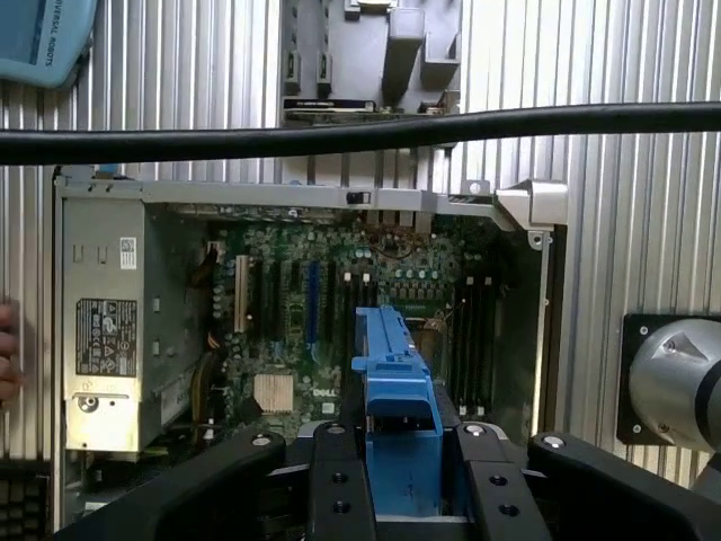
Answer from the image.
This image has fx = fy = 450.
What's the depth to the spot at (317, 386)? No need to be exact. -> 52 cm
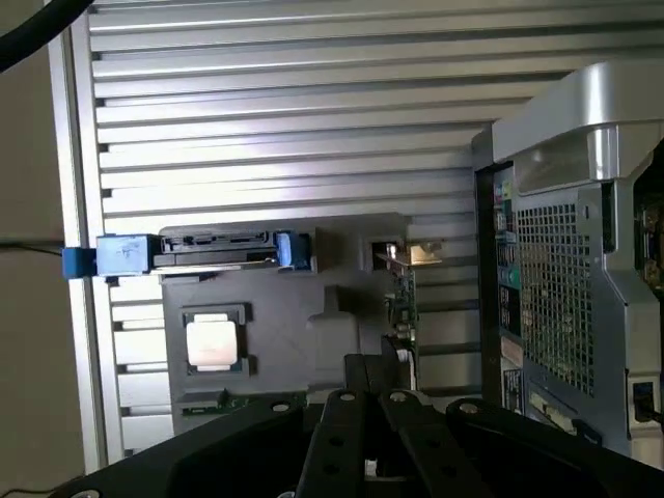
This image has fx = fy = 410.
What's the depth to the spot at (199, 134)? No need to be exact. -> 36 cm
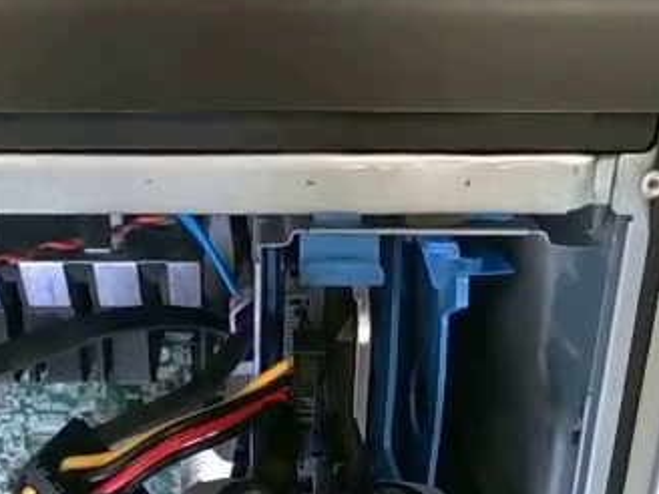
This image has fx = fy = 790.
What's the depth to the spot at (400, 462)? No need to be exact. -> 22 cm
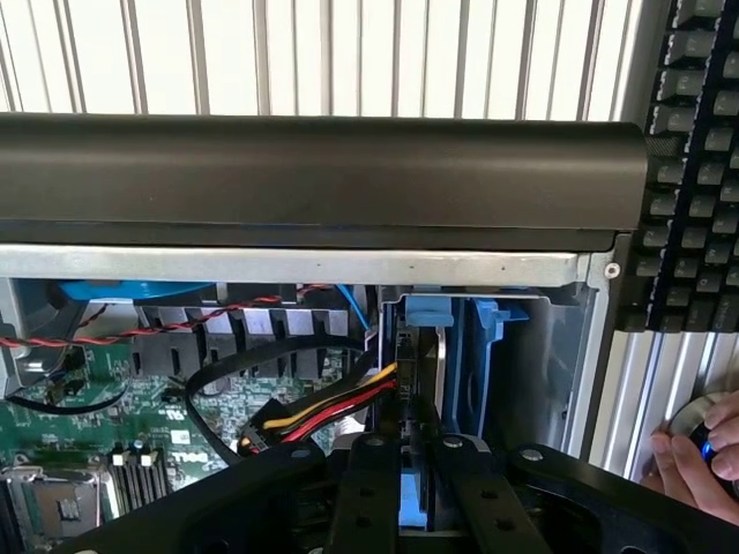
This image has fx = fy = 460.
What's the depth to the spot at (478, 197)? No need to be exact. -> 13 cm
